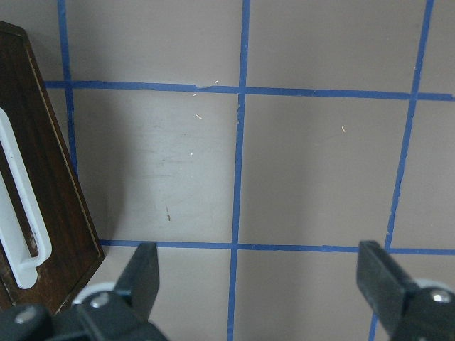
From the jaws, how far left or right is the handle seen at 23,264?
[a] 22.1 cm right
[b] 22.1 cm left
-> b
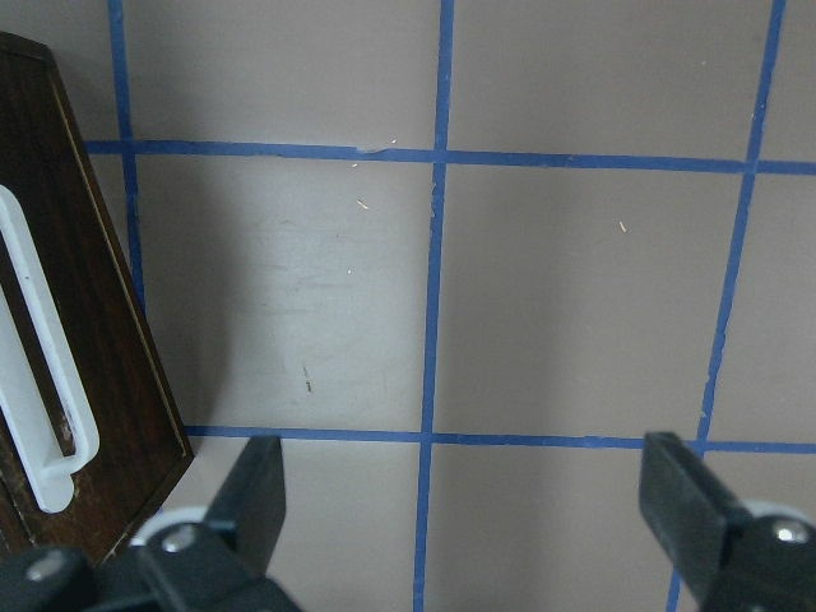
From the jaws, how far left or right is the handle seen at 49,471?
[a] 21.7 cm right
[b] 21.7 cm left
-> b
